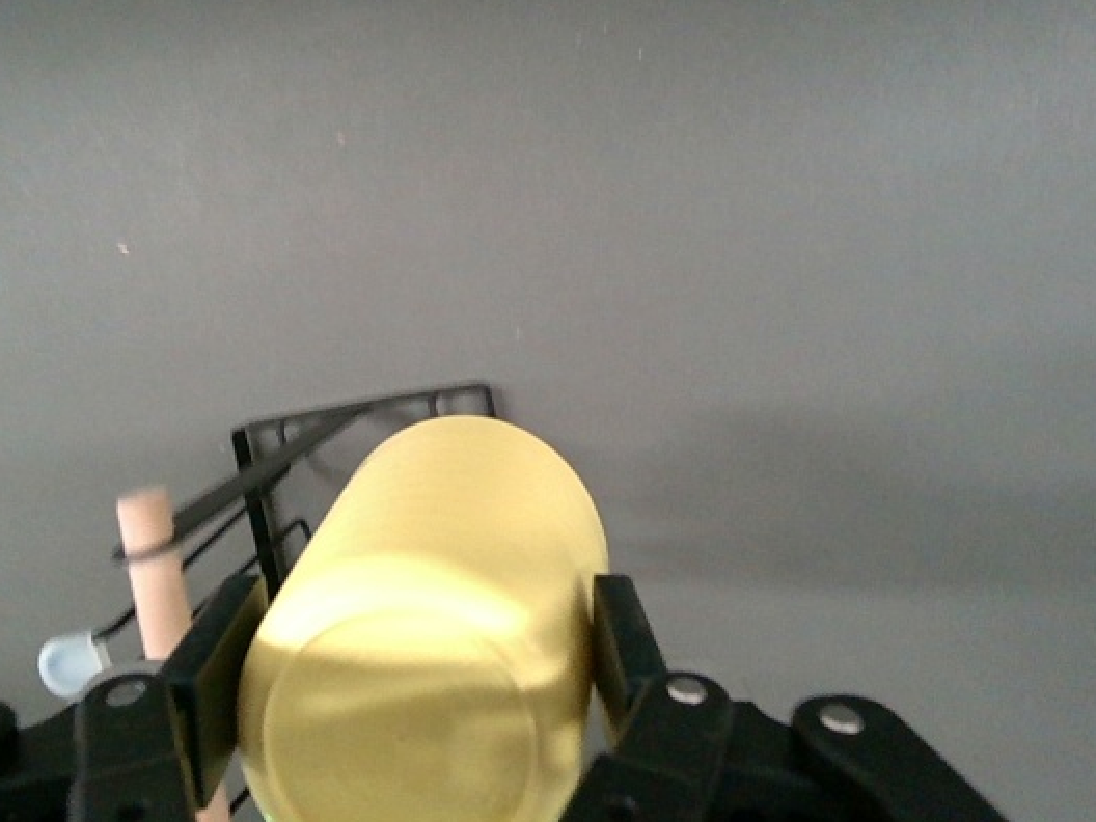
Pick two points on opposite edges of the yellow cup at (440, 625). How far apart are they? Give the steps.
True span ≈ 5.5 cm
Edge pixels: (260, 625), (588, 625)
Span in pixels = 588 − 260 = 328 px
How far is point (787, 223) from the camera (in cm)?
34.0
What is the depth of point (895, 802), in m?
0.09
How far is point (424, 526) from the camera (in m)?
0.14
